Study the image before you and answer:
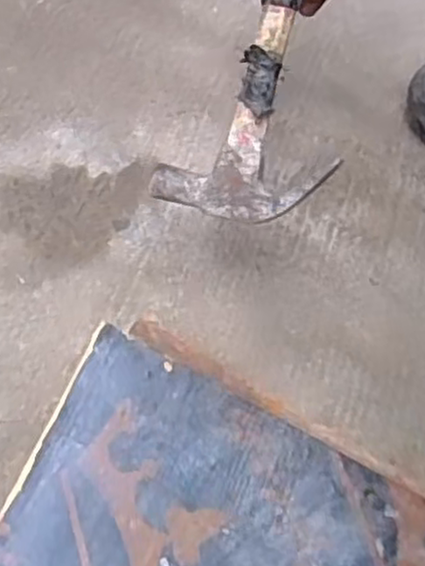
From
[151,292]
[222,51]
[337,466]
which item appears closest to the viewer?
[337,466]

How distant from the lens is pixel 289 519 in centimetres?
51.0

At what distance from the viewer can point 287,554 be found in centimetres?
50.5

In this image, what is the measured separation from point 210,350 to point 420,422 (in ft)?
0.541

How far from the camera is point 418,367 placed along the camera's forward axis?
1.985ft

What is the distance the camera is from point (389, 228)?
63.8 centimetres

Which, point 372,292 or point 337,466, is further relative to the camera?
point 372,292

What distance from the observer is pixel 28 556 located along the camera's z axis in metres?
0.479

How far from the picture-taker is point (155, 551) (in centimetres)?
49.1

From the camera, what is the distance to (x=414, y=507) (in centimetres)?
52.4

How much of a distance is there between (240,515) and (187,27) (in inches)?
17.43

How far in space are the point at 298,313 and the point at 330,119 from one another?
0.627 feet

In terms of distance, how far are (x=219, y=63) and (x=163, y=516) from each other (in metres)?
0.405

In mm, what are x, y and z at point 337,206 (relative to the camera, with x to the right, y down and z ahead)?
(109, -71, 637)

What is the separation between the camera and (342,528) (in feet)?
1.690

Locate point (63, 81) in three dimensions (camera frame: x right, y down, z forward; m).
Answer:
(-0.144, -0.196, 0.641)

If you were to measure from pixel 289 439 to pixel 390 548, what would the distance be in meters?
0.085

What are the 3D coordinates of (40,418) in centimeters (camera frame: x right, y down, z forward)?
(-13.4, 10.2, 55.0)

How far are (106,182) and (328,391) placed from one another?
24.8 cm

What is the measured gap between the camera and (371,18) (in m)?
0.700

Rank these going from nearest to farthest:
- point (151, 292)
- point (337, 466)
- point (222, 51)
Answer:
point (337, 466) → point (151, 292) → point (222, 51)

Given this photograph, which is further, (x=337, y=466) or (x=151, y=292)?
(x=151, y=292)

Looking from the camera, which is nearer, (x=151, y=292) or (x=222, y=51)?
(x=151, y=292)
